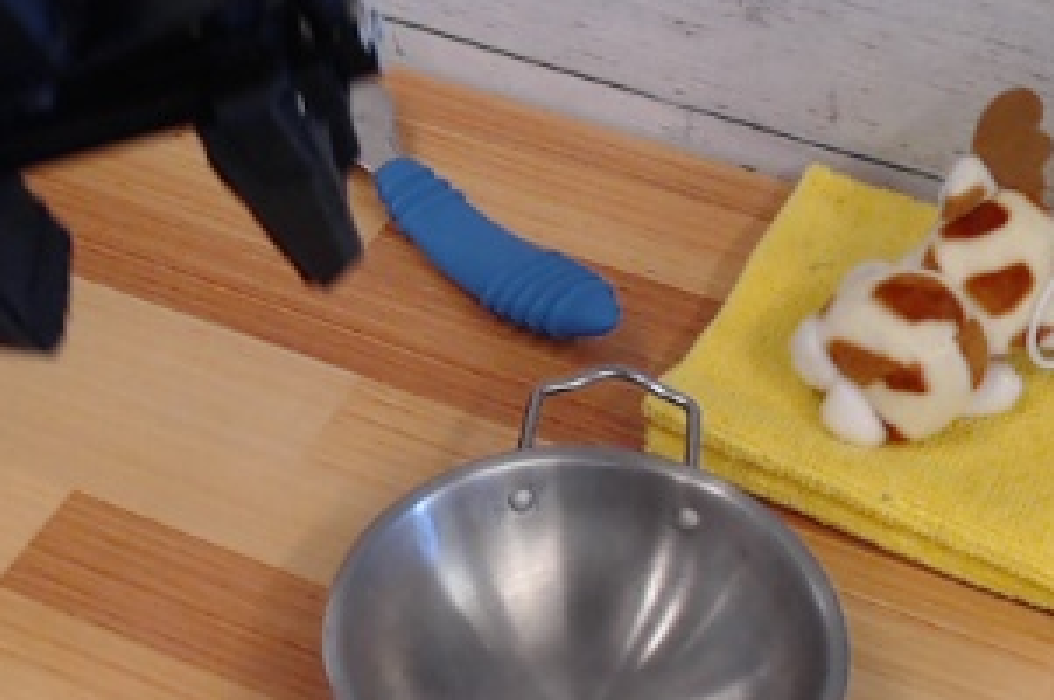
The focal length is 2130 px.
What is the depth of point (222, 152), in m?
0.311
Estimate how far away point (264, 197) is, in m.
0.321
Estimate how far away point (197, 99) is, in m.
0.315
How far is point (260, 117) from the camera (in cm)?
30.4
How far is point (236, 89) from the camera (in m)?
0.304
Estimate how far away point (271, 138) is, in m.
0.308
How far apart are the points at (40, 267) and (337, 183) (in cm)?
6.6
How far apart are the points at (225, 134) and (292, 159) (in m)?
0.011
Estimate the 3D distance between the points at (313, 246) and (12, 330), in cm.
5.6
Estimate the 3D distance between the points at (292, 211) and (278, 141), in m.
0.019
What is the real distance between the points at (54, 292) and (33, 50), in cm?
7.8
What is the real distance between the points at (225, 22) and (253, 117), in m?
0.014
